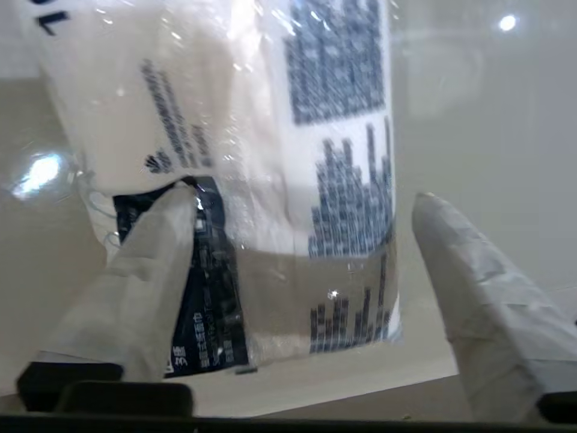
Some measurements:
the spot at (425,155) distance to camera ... 39 cm.
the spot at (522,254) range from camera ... 44 cm.
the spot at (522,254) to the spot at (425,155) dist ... 17 cm.
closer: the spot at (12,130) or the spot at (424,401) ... The spot at (12,130).
